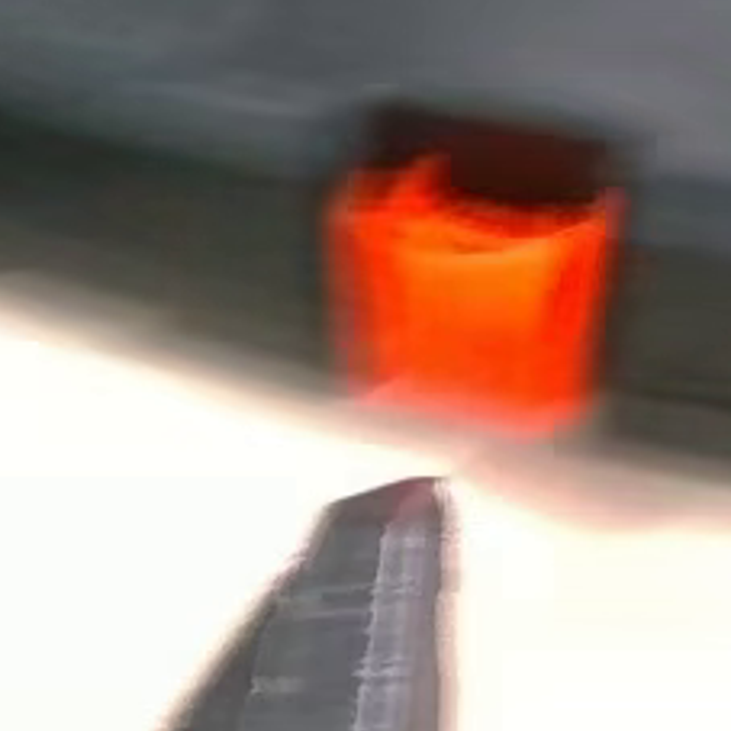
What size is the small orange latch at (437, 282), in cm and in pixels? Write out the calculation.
Real span ≈ 3.6 cm
Opposite edges: (333, 260), (600, 318)
Span in pixels = √((600 - 333)² + (318 - 260)²) = 273 px
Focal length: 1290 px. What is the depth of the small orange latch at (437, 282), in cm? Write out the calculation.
Distance from the camera = focal length × real span / span in pixels = 1290 × 3.6 / 273 = 17.0 cm
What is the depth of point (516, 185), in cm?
16.4
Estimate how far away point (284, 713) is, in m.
0.070
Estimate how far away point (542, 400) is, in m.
0.177
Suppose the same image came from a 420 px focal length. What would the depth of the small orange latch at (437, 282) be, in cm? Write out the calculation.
Distance from the camera = focal length × real span / span in pixels = 420 × 3.6 / 273 = 5.5 cm
